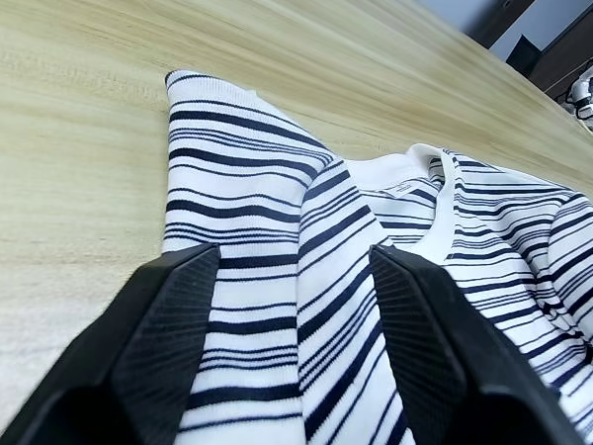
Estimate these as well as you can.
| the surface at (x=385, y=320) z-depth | 8.2cm. |
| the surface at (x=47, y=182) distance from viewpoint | 10.6cm. |
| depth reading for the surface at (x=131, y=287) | 6.5cm. |
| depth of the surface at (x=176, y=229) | 11.1cm. |
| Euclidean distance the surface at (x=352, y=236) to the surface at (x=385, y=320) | 6.4cm. |
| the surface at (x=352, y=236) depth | 14.2cm. |
